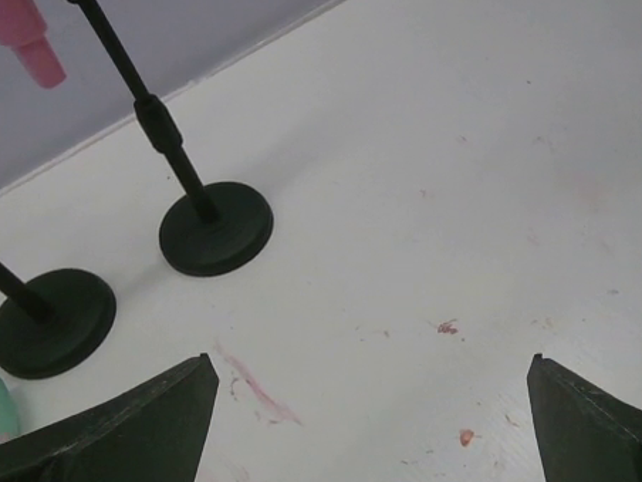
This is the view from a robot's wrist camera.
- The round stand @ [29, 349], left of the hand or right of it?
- left
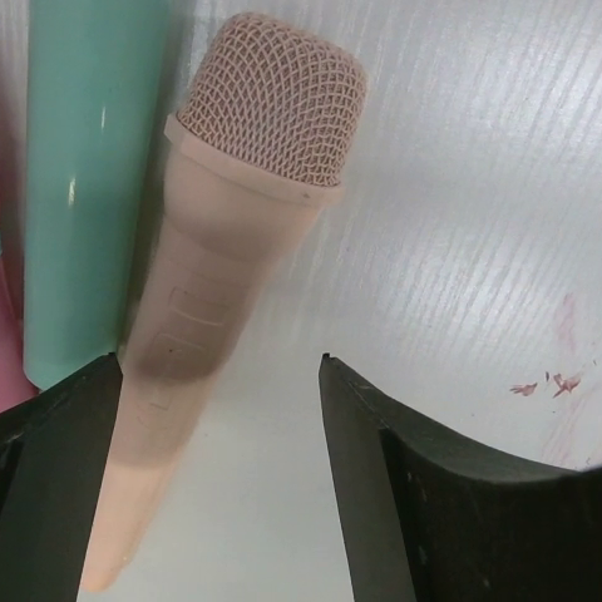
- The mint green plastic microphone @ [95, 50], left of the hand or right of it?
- left
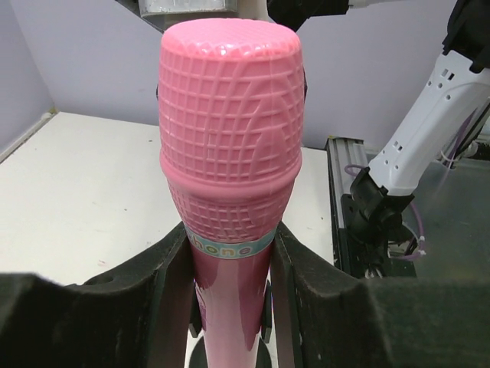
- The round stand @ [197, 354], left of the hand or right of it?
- left
